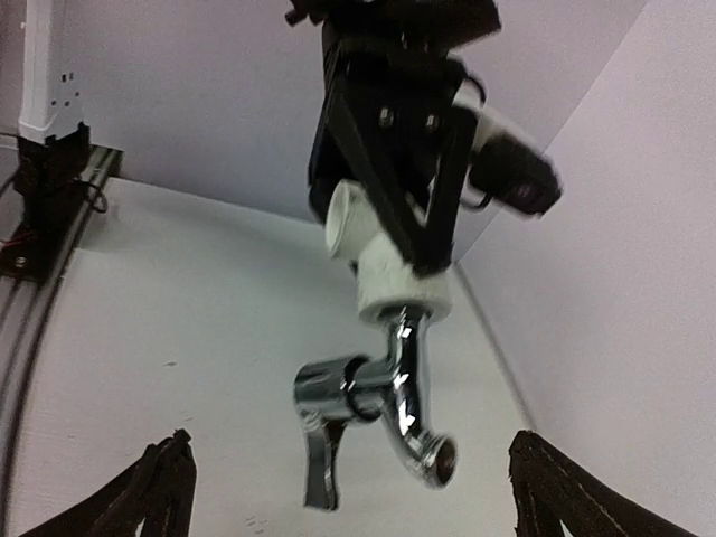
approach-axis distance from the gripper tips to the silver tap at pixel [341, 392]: 47 mm
